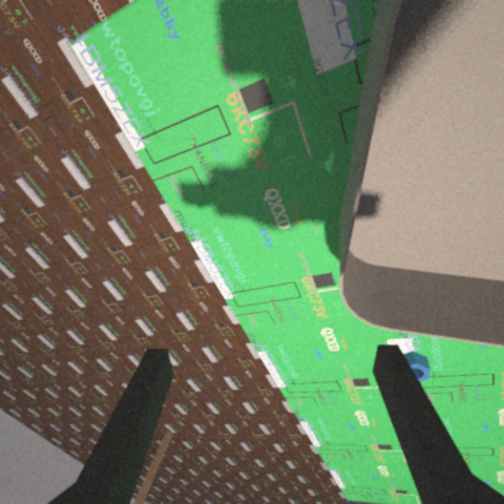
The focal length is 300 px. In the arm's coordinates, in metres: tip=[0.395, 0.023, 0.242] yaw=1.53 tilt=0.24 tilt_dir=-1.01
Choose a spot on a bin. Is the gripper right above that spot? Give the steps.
Bin: at (483, 175)
Spot straight below the gripper: (308, 192)
Offset right in the picture ~ 0.128 m
Offset up in the picture ~ 0.023 m
Picture right, in the arm's axes = (cos(yaw), sin(yaw)) = (cos(1.53), sin(1.53)) = (0.041, 0.999)
Picture up, in the arm's axes = (-sin(yaw), cos(yaw)) = (-0.999, 0.041)
Move = offset right * picture right + offset up * picture up = 0.128 * (0.041, 0.999) + 0.023 * (-0.999, 0.041) = (-0.018, 0.129) m
New position = tip + move = (0.395, 0.023) + (-0.018, 0.129) = (0.377, 0.152) m
Distance to move = sqrt((-0.018)**2 + 0.129**2) = 0.130 m
Lined up (within 0.02 m)? 0.130 >= 0.02, so no
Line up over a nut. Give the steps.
Nut: at (419, 362)
Spot straight below the gripper: (308, 192)
Offset right in the picture ~ 0.136 m
Offset up in the picture ~ -0.189 m
Picture right, in the arm's axes = (cos(yaw), sin(yaw)) = (cos(1.53), sin(1.53)) = (0.041, 0.999)
Picture up, in the arm's axes = (-sin(yaw), cos(yaw)) = (-0.999, 0.041)
Move = offset right * picture right + offset up * picture up = 0.136 * (0.041, 0.999) + (-0.189) * (-0.999, 0.041) = (0.194, 0.128) m
New position = tip + move = (0.395, 0.023) + (0.194, 0.128) = (0.589, 0.151) m
Distance to move = sqrt(0.194**2 + 0.128**2) = 0.232 m
Lined up before the move (within 0.02 m)? 0.232 >= 0.02, so no
